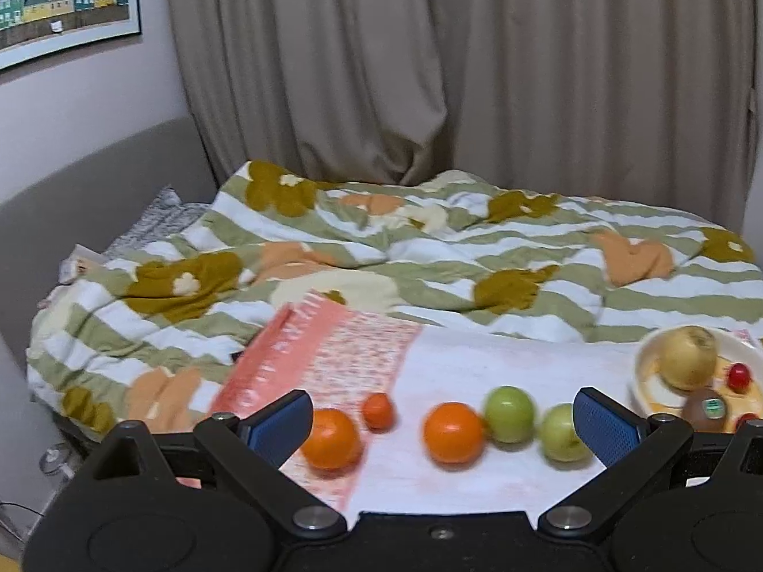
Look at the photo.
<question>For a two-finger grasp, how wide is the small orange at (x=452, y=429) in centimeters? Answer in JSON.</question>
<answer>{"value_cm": 5.5}</answer>
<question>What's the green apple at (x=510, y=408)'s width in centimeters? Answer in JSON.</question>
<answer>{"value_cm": 4.7}</answer>
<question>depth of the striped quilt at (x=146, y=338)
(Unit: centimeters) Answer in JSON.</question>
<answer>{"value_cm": 82.8}</answer>
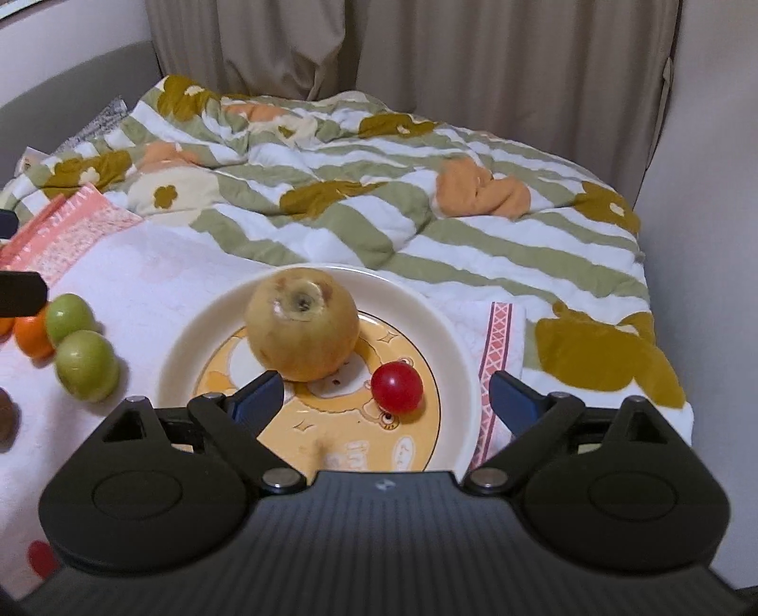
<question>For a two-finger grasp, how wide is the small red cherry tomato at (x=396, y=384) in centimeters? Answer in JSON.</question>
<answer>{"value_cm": 3.1}</answer>
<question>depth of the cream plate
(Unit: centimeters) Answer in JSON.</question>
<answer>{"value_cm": 20.7}</answer>
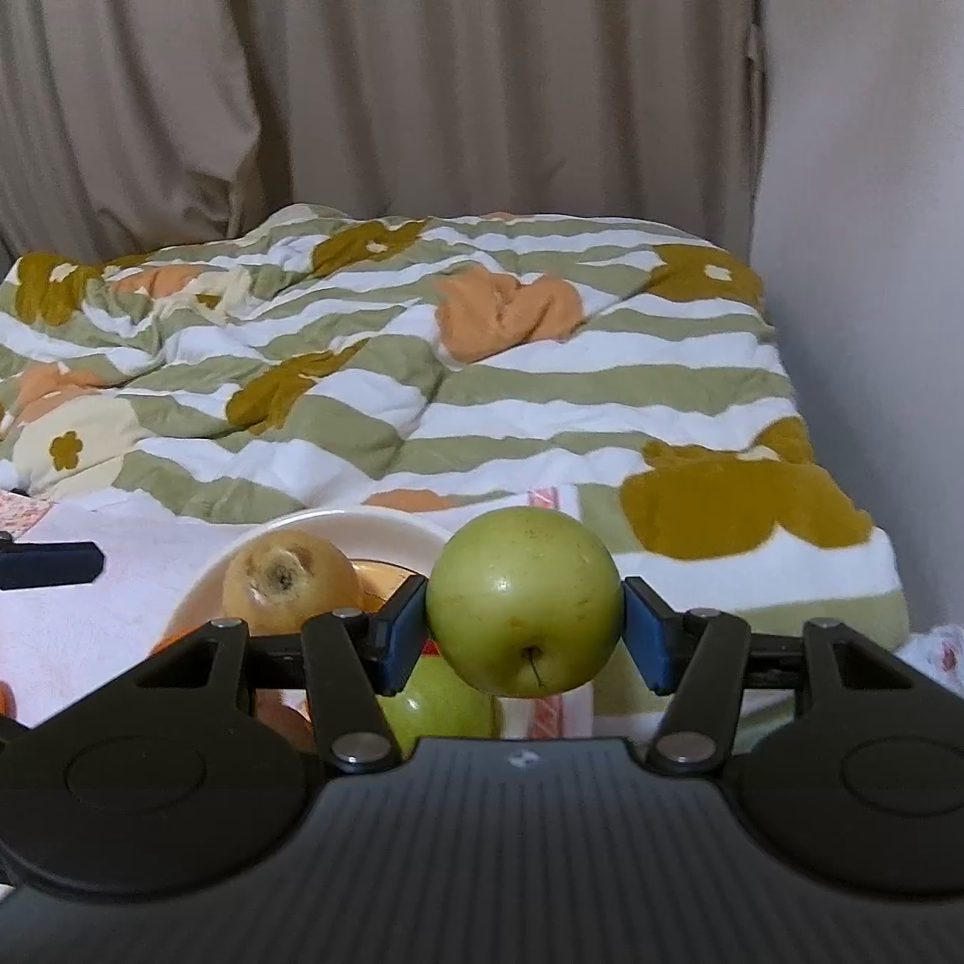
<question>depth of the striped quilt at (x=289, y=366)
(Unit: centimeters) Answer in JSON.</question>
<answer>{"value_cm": 73.8}</answer>
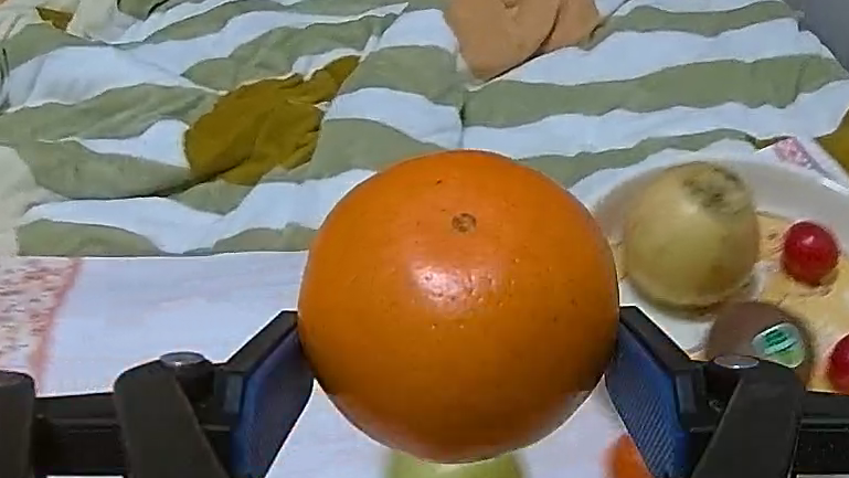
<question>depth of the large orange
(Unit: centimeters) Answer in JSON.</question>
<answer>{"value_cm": 12.2}</answer>
